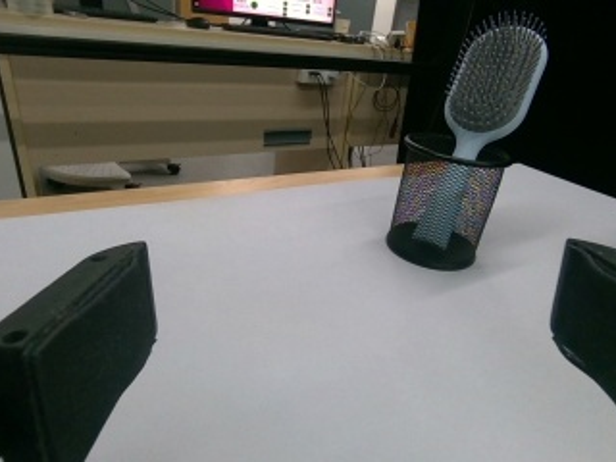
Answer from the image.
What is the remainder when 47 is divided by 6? The remainder is 5.
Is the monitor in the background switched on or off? Switched on
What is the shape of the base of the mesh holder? Round
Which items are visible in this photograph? A hairbrush, a black mesh cup, a white tabletop, a desk with a monitor, some cables and two dark gripper fingers are visible.
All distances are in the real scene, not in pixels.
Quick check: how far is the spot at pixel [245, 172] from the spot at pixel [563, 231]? 191.5 cm.
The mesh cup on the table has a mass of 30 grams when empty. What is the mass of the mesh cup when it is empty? The mesh cup has a mass of 30 grams when empty.
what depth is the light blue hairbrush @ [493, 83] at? 35.9 cm.
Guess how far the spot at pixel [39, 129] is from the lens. 122.0 cm.
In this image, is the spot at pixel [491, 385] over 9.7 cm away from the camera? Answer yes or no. Yes.
